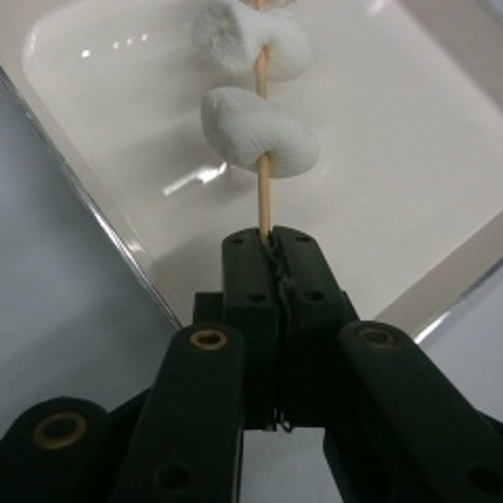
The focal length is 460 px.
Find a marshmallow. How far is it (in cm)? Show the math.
Pixel: (250, 128)
Endpoints: (202, 110), (315, 162)
Span in the image = √((315 - 202)² + (162 - 110)²) = 124 px
Physical span ≈ 2.6 cm
Depth = focal length × physical span / span in the image = 460 × 2.6 / 124 = 9.6 cm
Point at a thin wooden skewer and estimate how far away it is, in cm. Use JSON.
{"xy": [263, 164], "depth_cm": 9.5}
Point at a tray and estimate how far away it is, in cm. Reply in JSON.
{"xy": [443, 116], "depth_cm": 15.9}
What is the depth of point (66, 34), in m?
0.146
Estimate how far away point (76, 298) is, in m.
0.121
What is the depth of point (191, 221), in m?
0.132
